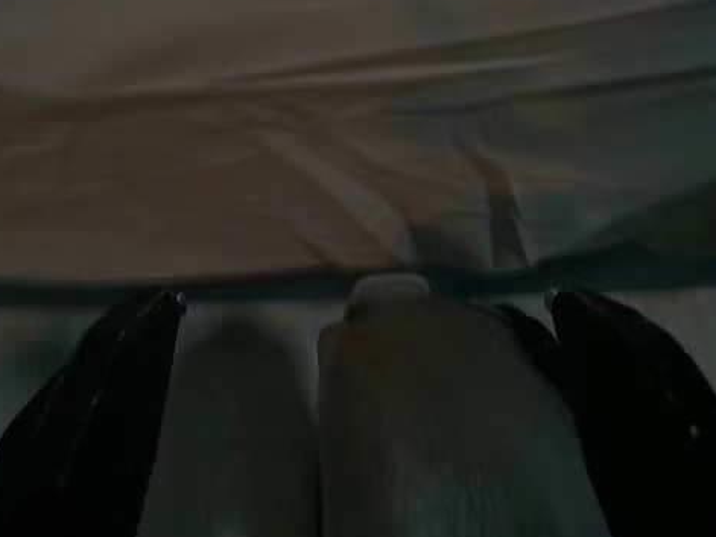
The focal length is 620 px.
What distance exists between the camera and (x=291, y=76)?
186 mm

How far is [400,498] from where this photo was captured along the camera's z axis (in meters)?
0.136

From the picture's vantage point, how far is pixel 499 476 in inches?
4.82

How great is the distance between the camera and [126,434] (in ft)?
0.270

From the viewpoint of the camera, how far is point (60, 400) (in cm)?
7.3

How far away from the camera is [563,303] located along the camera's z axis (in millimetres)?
103

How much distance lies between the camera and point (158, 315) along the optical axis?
0.097 meters

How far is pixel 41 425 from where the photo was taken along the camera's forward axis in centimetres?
7.0

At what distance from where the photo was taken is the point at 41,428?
0.070m
